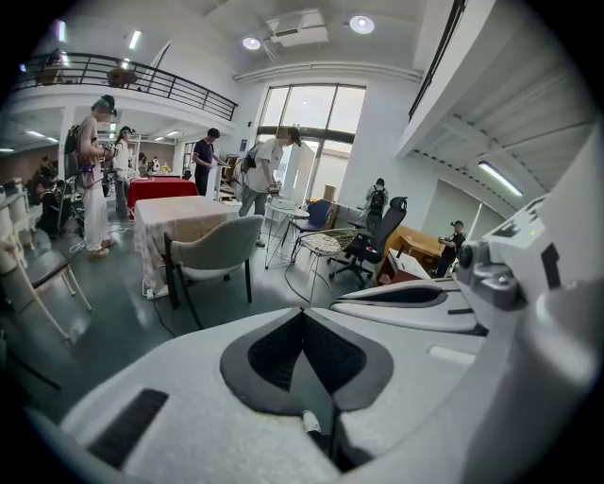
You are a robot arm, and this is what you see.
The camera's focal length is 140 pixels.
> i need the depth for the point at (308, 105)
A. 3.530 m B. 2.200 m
A
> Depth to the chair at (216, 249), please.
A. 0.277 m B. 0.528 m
B
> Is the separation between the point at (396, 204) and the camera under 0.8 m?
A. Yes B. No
B
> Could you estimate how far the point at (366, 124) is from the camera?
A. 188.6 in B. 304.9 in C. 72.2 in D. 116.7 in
D
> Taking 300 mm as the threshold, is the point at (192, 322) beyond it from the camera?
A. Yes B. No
A
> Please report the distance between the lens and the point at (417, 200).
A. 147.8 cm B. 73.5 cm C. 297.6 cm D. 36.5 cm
C
